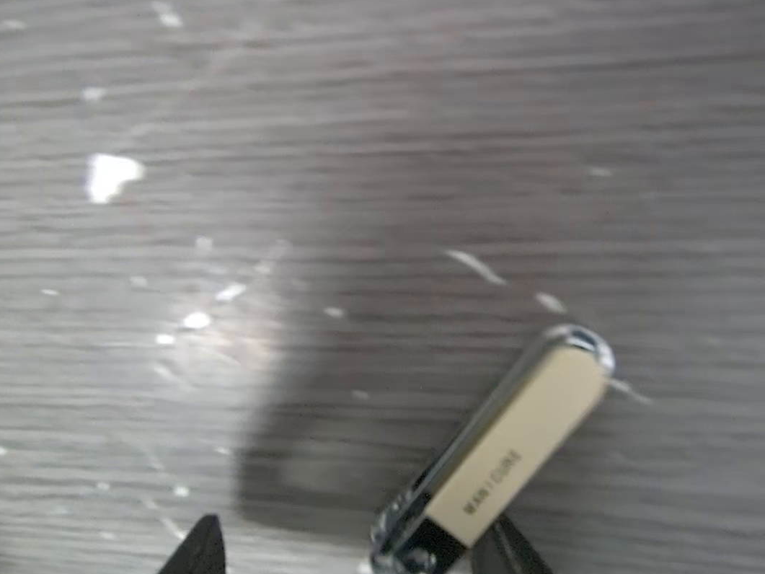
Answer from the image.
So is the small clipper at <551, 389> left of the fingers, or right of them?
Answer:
Right
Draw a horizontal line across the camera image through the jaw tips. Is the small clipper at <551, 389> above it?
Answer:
Yes
